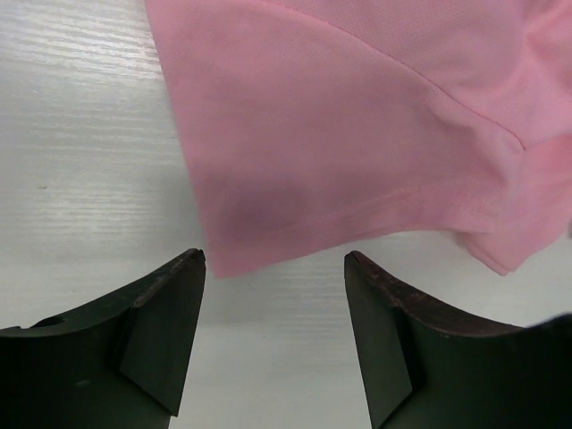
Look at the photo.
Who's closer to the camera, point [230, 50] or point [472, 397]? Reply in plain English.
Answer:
Going with point [472, 397].
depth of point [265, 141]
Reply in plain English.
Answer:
Somewhere near 0.163 m.
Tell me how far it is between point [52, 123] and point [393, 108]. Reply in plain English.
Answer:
Estimated: 0.148 m.
